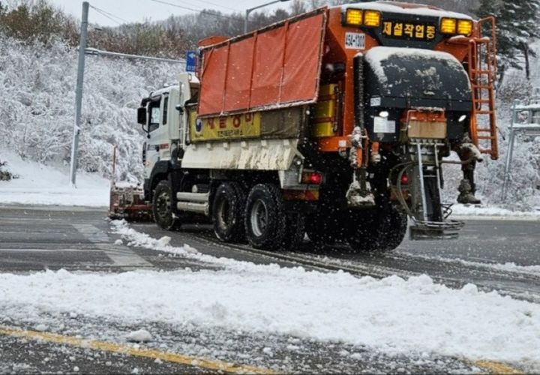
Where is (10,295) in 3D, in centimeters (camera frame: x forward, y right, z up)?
(660, -228, -95)

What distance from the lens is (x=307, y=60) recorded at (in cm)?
1057

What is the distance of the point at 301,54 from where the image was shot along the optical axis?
1077cm

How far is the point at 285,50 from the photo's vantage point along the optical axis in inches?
441

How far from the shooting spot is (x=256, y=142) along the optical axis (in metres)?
12.0

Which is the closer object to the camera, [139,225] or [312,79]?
[312,79]

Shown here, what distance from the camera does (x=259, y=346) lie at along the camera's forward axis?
205 inches

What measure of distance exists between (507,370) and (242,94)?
8388mm

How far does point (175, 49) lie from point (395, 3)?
108 ft

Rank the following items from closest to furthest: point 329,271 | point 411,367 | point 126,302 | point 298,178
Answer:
point 411,367 < point 126,302 < point 329,271 < point 298,178

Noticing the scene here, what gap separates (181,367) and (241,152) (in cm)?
794

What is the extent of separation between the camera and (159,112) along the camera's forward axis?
52.2 ft

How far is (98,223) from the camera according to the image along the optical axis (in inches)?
629

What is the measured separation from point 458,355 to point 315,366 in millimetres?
985

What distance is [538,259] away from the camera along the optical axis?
40.1 ft

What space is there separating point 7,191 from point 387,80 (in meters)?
21.5

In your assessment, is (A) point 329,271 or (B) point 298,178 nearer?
(A) point 329,271

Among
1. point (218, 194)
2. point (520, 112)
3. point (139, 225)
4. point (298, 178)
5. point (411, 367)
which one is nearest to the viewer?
point (411, 367)

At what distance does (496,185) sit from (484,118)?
27.4m

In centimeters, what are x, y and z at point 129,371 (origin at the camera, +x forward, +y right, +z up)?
(459, -86, -113)

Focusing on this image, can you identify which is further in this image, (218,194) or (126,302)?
(218,194)

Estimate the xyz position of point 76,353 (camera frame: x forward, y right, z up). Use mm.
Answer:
(4969, -1284, -1100)

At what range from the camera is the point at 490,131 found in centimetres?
1127
